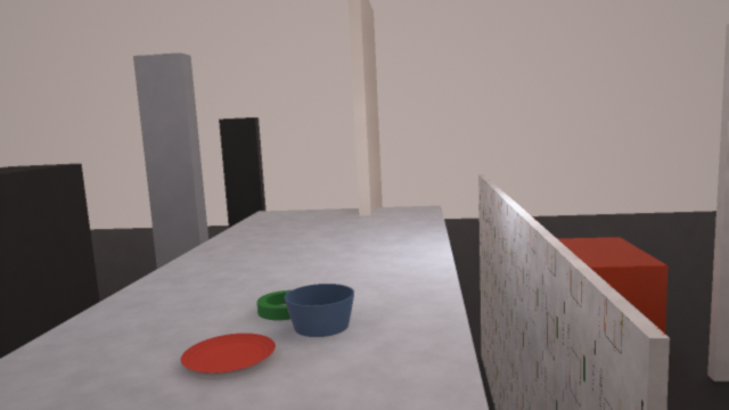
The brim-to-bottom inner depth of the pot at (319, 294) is 5.6 centimetres.
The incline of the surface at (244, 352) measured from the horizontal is 0 deg.
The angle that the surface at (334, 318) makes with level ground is 77 deg.
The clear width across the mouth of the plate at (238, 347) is 14.5 centimetres.
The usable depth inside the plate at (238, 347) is 0.8 centimetres.
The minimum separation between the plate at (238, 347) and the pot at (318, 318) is 5.3 centimetres.
